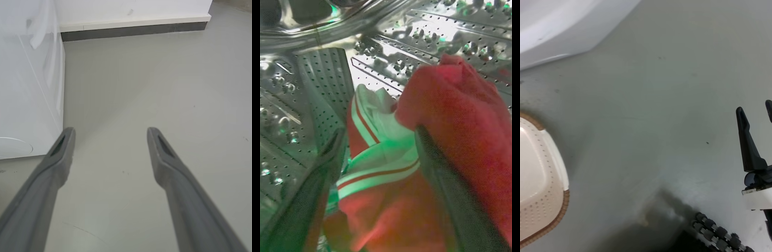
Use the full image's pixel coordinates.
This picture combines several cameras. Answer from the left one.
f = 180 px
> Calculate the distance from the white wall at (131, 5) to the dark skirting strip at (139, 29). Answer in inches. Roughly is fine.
approx. 5 in
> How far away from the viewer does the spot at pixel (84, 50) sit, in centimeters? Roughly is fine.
approx. 78 cm
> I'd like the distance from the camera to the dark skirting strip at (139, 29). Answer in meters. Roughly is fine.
approx. 0.84 m
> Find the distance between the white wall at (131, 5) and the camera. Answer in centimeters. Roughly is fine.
approx. 75 cm
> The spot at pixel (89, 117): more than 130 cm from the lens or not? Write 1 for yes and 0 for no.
0
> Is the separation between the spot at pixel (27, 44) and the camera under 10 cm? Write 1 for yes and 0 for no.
0
